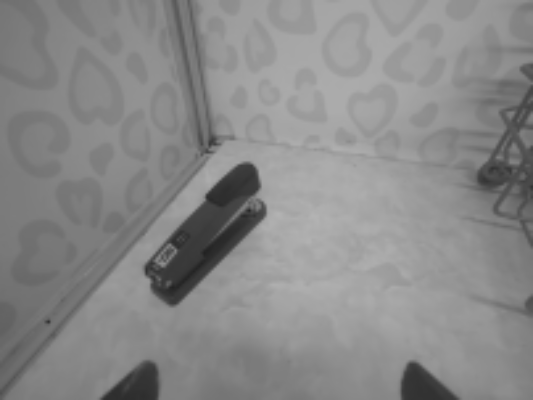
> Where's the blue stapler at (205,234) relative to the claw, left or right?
left
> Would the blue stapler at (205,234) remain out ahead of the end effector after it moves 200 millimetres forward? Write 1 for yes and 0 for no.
0
